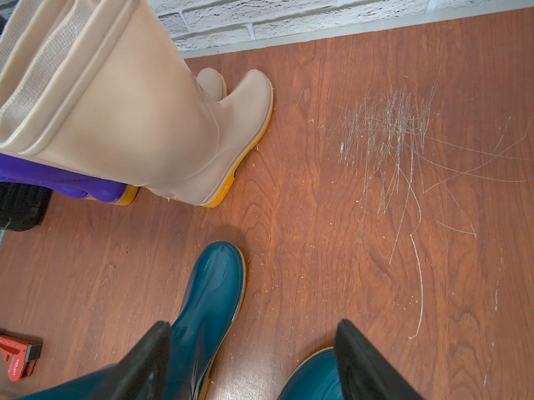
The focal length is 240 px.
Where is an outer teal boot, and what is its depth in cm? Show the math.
Position in the image: (214, 291)
Edges: (176, 321), (224, 338)
Apparent span = √((224 − 176)² + (338 − 321)²) = 51 px
Actual span ≈ 6.9 cm
Distance from the camera = focal length × actual span ÷ apparent span = 240 × 6.9 ÷ 51 = 32.5 cm
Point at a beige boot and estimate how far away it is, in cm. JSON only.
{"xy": [121, 118], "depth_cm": 20.8}
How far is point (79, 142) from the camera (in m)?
0.20
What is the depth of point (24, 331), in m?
0.47
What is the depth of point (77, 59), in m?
0.17
